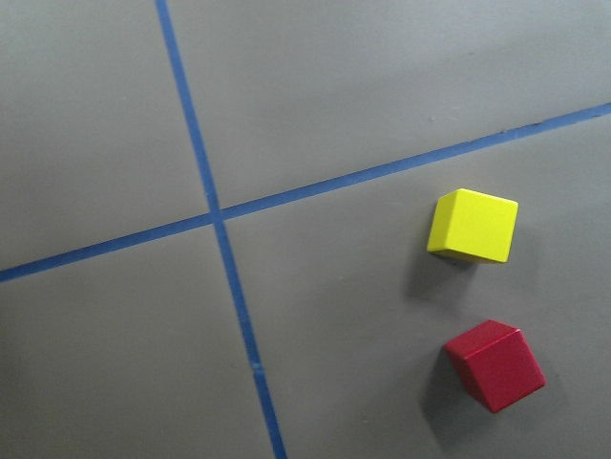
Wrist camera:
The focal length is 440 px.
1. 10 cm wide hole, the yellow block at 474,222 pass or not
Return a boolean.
True
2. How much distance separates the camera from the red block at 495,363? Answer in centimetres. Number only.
34
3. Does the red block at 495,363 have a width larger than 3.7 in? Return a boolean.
False
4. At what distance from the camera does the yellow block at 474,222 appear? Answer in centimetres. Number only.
34
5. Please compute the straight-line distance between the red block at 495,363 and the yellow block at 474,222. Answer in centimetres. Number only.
11
